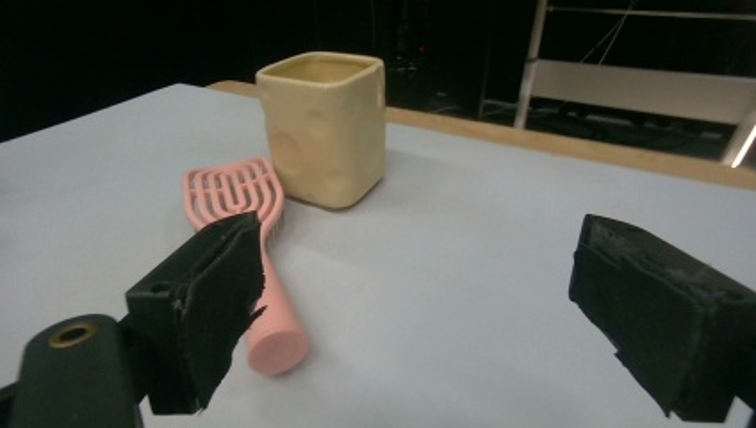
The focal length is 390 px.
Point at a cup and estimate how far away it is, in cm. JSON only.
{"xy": [321, 88], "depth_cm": 26.8}
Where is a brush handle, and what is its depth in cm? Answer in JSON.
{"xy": [277, 336], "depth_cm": 19.1}
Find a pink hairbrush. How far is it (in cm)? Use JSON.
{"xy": [238, 188], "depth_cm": 31.0}
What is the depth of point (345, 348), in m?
0.226
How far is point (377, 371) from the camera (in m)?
0.213
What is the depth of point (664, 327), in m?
0.068
